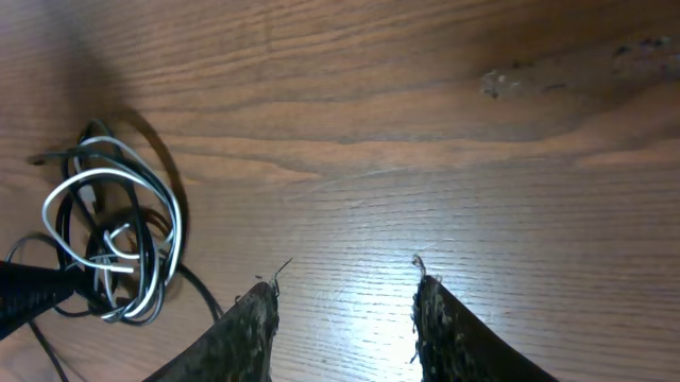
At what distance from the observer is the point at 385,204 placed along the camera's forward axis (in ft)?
0.684

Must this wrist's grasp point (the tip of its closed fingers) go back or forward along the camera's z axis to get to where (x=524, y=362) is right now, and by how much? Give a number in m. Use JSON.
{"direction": "back", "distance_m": 0.039}

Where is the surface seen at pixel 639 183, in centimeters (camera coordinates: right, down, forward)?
(14.0, -0.3, 15.8)

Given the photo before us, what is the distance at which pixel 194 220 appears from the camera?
0.273 meters

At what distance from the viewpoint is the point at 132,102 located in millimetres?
282

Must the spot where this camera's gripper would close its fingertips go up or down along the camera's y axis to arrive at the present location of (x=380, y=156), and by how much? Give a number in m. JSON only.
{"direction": "up", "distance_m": 0.054}

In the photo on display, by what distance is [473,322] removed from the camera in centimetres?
7.0

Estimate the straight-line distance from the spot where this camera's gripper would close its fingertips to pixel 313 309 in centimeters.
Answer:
15.3

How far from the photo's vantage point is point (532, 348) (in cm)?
18.6

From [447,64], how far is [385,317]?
15.5cm

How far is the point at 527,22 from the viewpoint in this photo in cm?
16.7

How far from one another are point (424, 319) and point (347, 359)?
0.168 meters

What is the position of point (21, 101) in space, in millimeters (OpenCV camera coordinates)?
(-317, -89, 344)

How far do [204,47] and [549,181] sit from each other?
236mm

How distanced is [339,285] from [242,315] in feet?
0.525

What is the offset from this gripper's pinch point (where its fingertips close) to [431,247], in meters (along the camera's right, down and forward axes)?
(0.056, -0.001, 0.106)

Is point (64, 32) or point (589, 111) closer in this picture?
point (589, 111)

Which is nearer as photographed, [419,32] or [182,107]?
[419,32]

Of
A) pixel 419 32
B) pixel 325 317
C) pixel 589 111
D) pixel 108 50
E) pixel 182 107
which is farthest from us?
pixel 108 50

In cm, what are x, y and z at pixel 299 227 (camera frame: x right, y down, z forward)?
(-2.6, 2.6, 23.5)

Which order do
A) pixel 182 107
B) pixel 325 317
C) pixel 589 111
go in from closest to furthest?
pixel 589 111 < pixel 325 317 < pixel 182 107

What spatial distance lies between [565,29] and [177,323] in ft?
1.116

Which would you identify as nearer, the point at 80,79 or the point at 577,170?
the point at 577,170

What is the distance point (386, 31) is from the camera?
19.4 cm

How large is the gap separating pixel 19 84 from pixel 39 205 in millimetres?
123

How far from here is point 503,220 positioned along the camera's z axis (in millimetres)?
184

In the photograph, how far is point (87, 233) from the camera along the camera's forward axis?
13.01 inches
